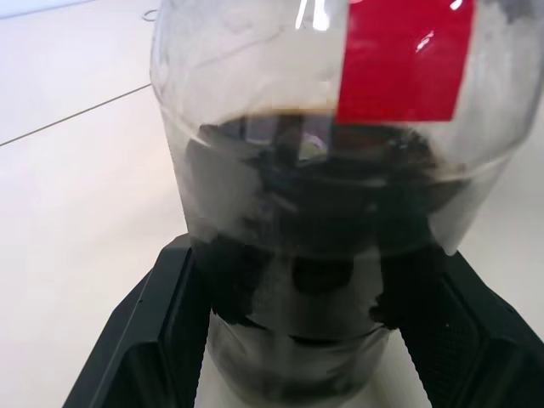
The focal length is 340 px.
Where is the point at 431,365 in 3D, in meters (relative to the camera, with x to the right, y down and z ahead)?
(0.033, 0.034, 0.069)

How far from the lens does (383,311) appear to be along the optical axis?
0.233 feet

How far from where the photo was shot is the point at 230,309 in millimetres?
73

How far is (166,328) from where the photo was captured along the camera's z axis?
0.060 metres

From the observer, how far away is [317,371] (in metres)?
0.080

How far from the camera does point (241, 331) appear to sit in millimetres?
75

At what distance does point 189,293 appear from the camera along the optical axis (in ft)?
0.221

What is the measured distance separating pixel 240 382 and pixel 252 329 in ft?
0.097

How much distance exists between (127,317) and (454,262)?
0.069 meters

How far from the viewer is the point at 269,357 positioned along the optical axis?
0.077 m

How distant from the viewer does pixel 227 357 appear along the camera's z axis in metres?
0.089

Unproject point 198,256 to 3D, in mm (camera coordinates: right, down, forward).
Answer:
(-16, 11, 73)

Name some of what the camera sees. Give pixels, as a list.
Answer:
- red label [407,59]
- drink [315,256]

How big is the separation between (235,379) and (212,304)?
0.100 feet
